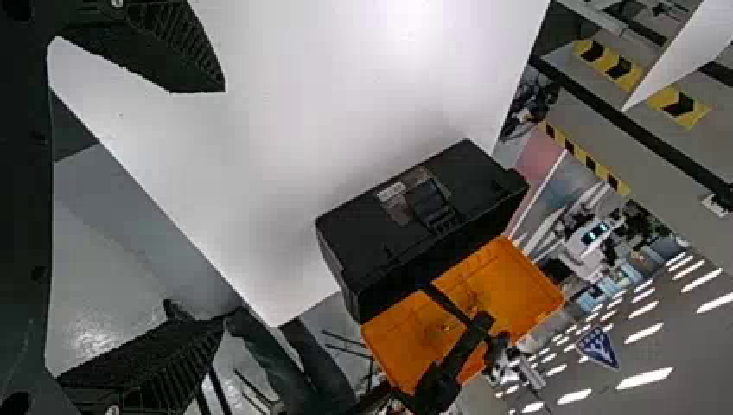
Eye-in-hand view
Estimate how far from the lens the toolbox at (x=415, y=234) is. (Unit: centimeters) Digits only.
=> 57.6
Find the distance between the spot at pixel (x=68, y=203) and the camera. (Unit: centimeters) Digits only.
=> 117.5
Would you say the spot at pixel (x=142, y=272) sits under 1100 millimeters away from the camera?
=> no
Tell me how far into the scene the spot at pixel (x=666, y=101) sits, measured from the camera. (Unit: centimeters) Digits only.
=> 203.7
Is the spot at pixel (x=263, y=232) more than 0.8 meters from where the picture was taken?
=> no
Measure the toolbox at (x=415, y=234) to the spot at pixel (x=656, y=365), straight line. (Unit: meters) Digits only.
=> 7.483
